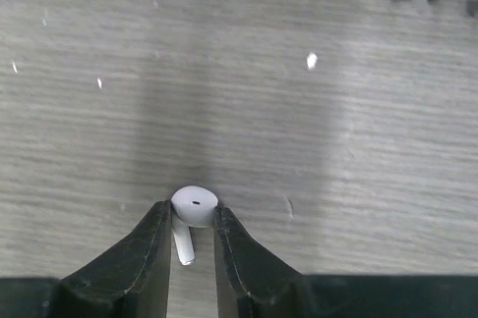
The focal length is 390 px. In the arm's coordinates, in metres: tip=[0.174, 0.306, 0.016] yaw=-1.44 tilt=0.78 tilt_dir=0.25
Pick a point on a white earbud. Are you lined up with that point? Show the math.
White earbud: pixel (194, 202)
Where the gripper would land if lowered vertically: (191, 218)
Error right in the picture ≈ 0.001 m
Error up in the picture ≈ 0.007 m
Picture right, in the arm's axes = (cos(yaw), sin(yaw)) = (cos(-1.44), sin(-1.44)) = (0.130, -0.991)
Picture up, in the arm's axes = (-sin(yaw), cos(yaw)) = (0.991, 0.130)
Move = error right × picture right + error up × picture up = 0.001 × (0.130, -0.991) + 0.007 × (0.991, 0.130) = (0.007, 0.000) m
New position = tip + move = (0.174, 0.306) + (0.007, 0.000) = (0.181, 0.306) m
Length of the move = √(0.007² + 0.000²) = 0.007 m
Lined up (within 0.02 m)? 0.007 < 0.02, so yes
